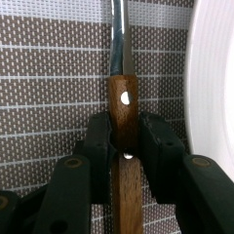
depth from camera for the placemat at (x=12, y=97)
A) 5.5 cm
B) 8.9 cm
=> B
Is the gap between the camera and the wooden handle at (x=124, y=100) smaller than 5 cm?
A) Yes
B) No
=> B
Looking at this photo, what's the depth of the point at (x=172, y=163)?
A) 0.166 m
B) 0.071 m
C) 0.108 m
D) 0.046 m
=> B
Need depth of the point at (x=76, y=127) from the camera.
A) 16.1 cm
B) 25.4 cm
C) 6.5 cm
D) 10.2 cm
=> D
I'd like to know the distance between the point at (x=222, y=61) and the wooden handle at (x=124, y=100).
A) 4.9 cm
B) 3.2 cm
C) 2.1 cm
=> A
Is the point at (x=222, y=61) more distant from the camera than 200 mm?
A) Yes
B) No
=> B
